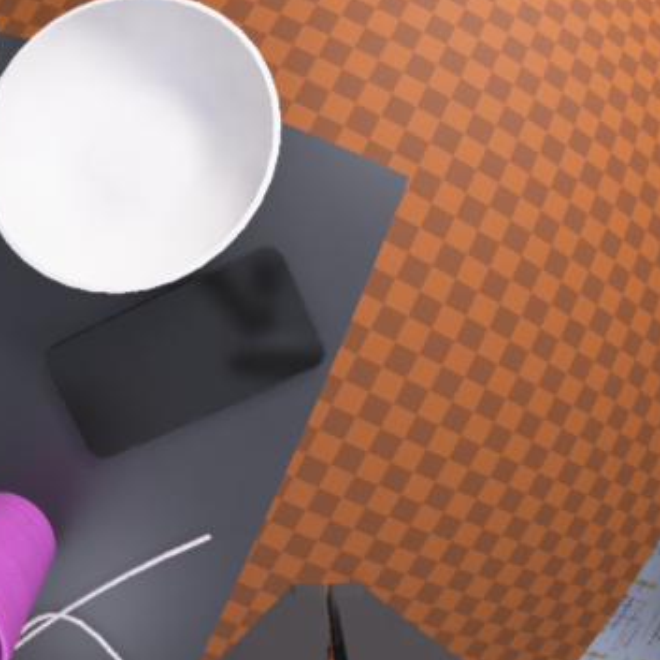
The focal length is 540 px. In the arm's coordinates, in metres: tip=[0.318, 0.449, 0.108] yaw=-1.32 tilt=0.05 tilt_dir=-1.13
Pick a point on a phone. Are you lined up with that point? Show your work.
Phone: at (187, 352)
Where the gripper would land: (293, 422)
Offset right in the picture ~ -0.060 m
Offset up in the picture ~ 0.043 m
Picture right, in the arm's axes = (cos(yaw), sin(yaw)) = (cos(-1.32), sin(-1.32)) = (0.248, -0.969)
Picture up, in the arm's axes = (-sin(yaw), cos(yaw)) = (0.969, 0.248)
Move = offset right * picture right + offset up * picture up = -0.060 * (0.248, -0.969) + 0.043 * (0.969, 0.248) = (0.027, 0.069) m
New position = tip + move = (0.318, 0.449) + (0.027, 0.069) = (0.345, 0.518) m
Distance to move = sqrt(0.027**2 + 0.069**2) = 0.074 m
Lined up (within 0.02 m)? 0.074 >= 0.02, so no
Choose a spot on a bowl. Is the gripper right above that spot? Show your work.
Bowl: at (129, 143)
Where the gripper would land: (293, 422)
Offset right in the picture ~ -0.096 m
Offset up in the picture ~ 0.165 m
Picture right, in the arm's axes = (cos(yaw), sin(yaw)) = (cos(-1.32), sin(-1.32)) = (0.248, -0.969)
Picture up, in the arm's axes = (-sin(yaw), cos(yaw)) = (0.969, 0.248)
Move = offset right * picture right + offset up * picture up = -0.096 * (0.248, -0.969) + 0.165 * (0.969, 0.248) = (0.136, 0.134) m
New position = tip + move = (0.318, 0.449) + (0.136, 0.134) = (0.454, 0.583) m
Distance to move = sqrt(0.136**2 + 0.134**2) = 0.191 m
Lined up (within 0.02 m)? 0.191 >= 0.02, so no
